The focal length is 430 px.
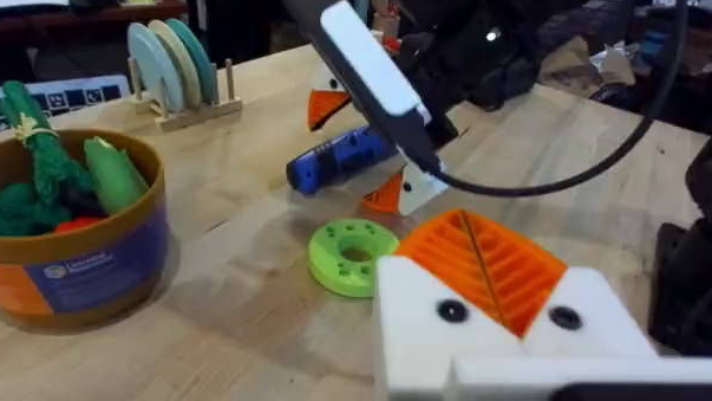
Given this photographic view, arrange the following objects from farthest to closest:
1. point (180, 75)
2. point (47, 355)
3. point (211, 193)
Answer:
1. point (180, 75)
2. point (211, 193)
3. point (47, 355)

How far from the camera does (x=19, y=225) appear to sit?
311 mm

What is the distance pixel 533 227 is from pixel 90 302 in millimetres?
429

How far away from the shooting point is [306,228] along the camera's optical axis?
1.434ft

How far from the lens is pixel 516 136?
67.5 centimetres

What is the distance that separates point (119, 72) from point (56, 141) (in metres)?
1.280

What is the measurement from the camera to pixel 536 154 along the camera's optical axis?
0.633m

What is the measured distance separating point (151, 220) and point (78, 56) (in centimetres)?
132.3

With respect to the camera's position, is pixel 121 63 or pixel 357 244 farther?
pixel 121 63

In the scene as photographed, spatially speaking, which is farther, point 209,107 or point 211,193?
point 209,107

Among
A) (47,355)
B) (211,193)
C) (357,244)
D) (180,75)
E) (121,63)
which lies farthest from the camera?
(121,63)

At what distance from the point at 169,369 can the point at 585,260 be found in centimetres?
40.2

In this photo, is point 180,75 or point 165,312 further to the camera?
point 180,75

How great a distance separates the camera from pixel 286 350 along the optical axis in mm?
321

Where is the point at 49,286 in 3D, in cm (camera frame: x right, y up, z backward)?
(-19.7, -5.5, -27.7)

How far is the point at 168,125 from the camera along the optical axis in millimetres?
560

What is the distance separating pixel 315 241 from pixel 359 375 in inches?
5.02

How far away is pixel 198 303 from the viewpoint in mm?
347

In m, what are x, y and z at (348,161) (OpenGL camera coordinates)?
(-0.008, 0.046, -0.506)

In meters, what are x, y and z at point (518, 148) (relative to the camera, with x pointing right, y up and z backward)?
(0.245, 0.078, -0.645)

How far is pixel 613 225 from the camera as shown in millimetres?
507

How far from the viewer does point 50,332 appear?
1.019ft
